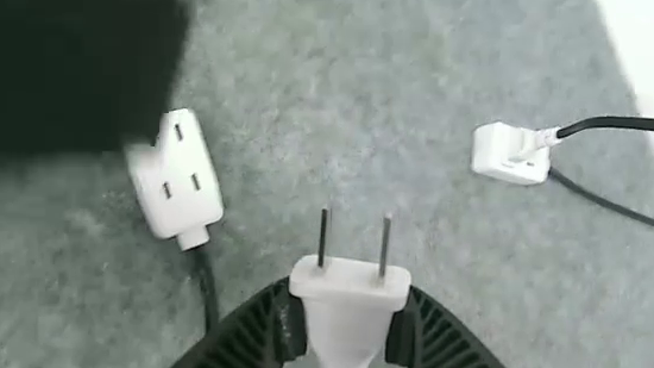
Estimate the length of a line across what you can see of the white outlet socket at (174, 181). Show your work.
True size ≈ 3.2 cm
Edge pixels: (136, 194), (213, 169)
Apparent size = √((213 − 136)² + (194 − 169)²) = 81 px
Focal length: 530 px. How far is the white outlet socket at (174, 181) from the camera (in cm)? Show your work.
Depth = focal length × true size / apparent size = 530 × 3.2 / 81 = 20.9 cm
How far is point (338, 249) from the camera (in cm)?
28.1
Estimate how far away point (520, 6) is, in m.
0.370
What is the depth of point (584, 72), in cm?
40.1
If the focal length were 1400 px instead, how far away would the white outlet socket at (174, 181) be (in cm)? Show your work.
Depth = focal length × true size / apparent size = 1400 × 3.2 / 81 = 55.3 cm
